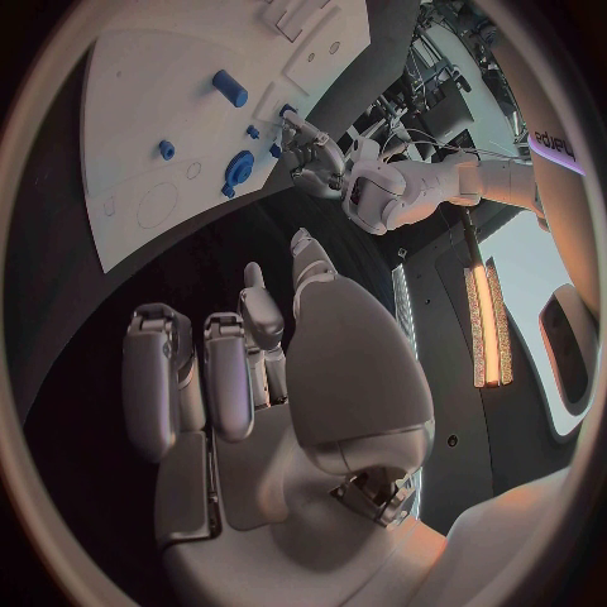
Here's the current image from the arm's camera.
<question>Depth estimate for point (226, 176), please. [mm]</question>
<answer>~245 mm.</answer>
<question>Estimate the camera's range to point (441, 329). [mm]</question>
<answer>~1309 mm.</answer>
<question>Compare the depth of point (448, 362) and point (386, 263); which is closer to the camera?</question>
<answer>Point (448, 362).</answer>
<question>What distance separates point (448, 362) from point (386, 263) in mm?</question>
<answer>~1772 mm.</answer>
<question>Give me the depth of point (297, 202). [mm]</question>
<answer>~1326 mm.</answer>
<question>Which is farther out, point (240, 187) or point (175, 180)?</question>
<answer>Point (240, 187).</answer>
